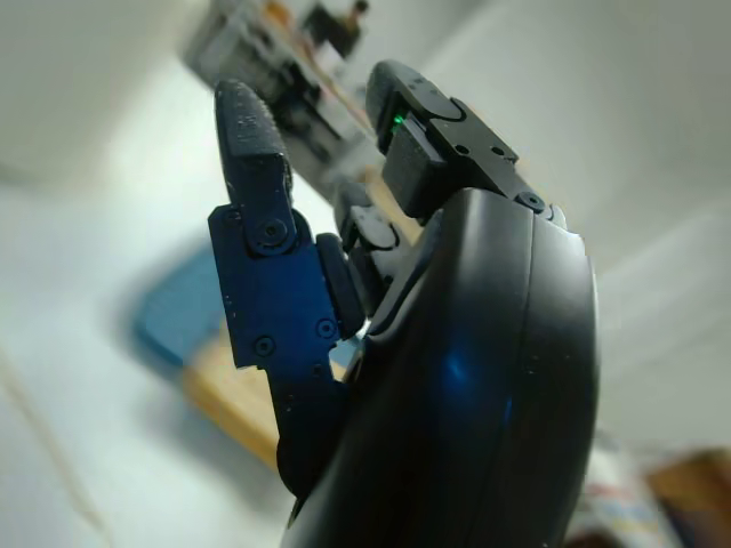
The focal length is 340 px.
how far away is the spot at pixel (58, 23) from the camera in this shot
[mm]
161
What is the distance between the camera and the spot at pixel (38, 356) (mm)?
160
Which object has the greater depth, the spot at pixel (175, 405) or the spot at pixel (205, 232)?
spot at pixel (205, 232)
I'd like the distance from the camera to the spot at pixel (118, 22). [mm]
174
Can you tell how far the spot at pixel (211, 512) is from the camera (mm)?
176
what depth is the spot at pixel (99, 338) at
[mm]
188
